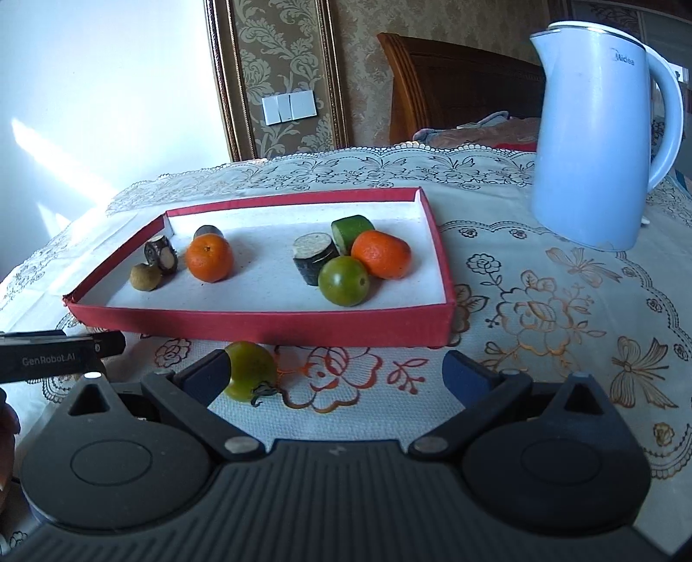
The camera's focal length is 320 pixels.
[request] To move the tall pale blue kettle near 597,172 farther from the frame's centre, would a left or right pan of the camera help?
[reply] left
[request] If the gripper were lined up over the tall pale blue kettle near 597,172 but meant to reach the green fruit near 342,282, which way should it shift in the image, right or left?
[reply] left
